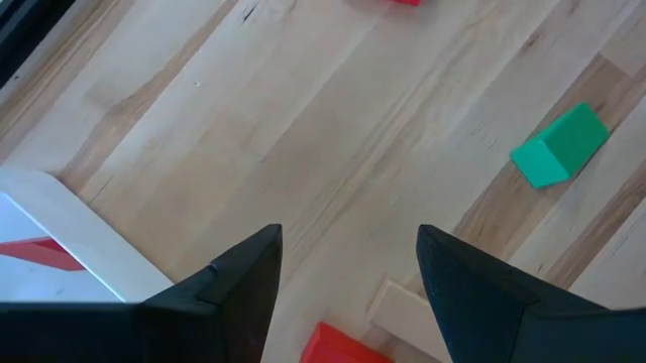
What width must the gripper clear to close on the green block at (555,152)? 33 millimetres
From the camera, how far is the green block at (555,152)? 206 millimetres
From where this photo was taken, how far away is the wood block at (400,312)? 227 millimetres
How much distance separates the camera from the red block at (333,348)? 206 millimetres
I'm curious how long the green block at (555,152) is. 63 millimetres
